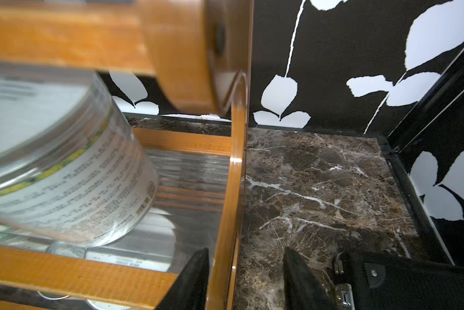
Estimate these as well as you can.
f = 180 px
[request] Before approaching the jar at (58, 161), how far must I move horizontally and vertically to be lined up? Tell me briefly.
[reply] Move the gripper 84 millimeters to the left and 49 millimeters up.
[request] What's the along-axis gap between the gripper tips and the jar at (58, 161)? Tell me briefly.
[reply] 7 millimeters.
